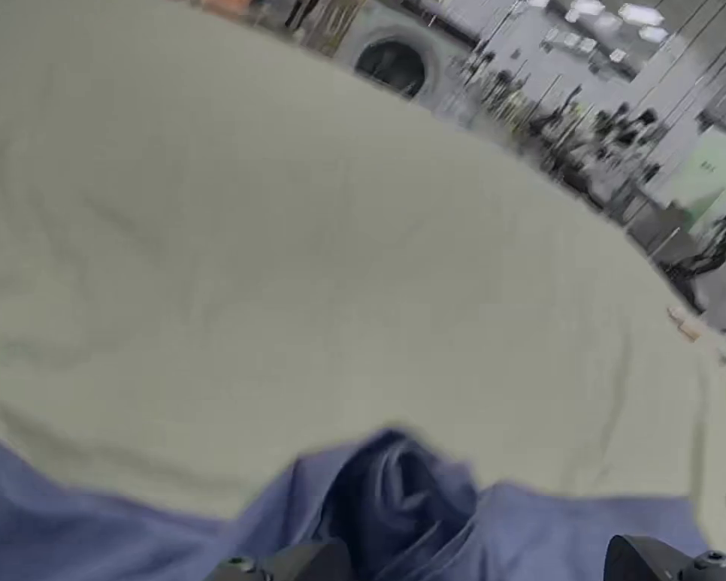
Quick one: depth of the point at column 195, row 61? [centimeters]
~51.8 cm
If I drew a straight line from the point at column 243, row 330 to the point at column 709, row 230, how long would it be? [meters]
~5.110 m
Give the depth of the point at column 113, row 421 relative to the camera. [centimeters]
~15.9 cm
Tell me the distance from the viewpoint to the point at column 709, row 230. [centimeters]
~357.7 cm
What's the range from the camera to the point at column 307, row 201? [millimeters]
~369 mm
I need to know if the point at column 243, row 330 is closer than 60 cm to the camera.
yes
